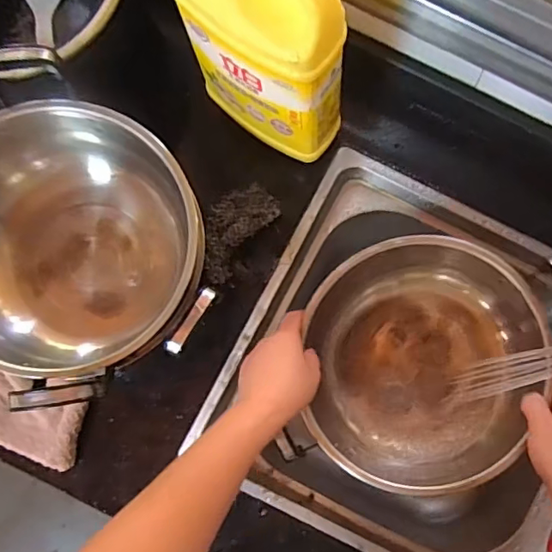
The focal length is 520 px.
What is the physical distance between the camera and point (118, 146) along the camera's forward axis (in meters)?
0.551

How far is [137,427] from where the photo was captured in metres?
0.568

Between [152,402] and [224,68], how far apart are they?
337 millimetres

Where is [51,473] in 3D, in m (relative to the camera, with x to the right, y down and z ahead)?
(-0.236, 0.213, 0.560)

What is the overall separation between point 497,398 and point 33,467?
0.502 m

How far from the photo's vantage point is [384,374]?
1.887 feet

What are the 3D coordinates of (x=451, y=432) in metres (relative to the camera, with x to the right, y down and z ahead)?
(0.195, 0.174, 0.542)

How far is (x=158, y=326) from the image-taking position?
48.0 centimetres

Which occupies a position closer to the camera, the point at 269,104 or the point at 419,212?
the point at 269,104

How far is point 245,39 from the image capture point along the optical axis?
45.7 centimetres

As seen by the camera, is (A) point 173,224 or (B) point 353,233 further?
(B) point 353,233

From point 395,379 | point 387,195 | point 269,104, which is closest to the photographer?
point 269,104

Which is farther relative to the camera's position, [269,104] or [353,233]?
[353,233]

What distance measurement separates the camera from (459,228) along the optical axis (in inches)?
23.75

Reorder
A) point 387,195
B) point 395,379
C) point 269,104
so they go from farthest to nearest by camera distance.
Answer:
point 387,195
point 395,379
point 269,104

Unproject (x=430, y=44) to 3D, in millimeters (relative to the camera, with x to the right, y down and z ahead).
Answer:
(162, -232, 565)

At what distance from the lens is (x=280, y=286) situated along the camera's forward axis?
600mm

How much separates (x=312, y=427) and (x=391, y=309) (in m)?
0.170

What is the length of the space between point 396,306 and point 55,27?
1.584 ft

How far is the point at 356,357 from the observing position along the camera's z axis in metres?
0.581

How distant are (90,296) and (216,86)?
0.818ft

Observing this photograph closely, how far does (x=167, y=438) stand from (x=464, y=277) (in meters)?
0.359

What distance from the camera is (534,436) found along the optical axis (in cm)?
42.5
